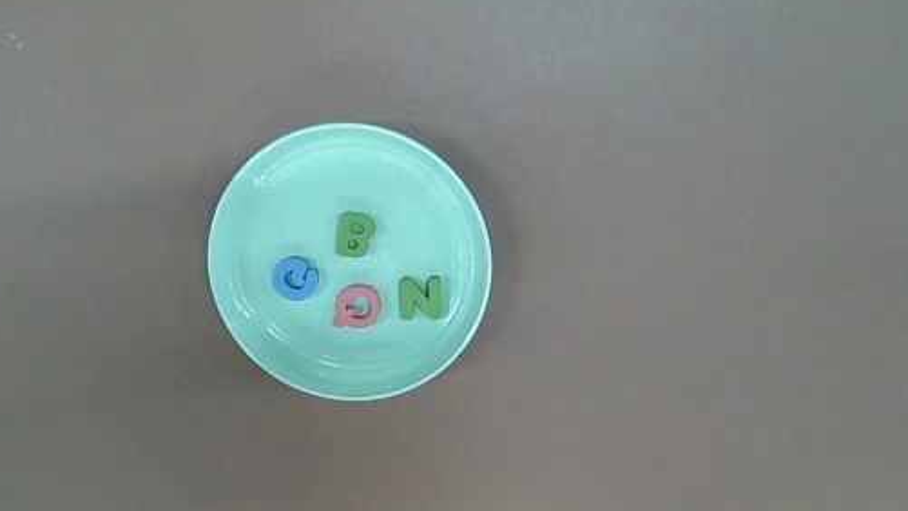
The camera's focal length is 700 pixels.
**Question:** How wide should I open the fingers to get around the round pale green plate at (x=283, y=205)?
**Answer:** About 19.7 cm

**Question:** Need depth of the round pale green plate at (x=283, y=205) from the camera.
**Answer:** About 49.7 cm

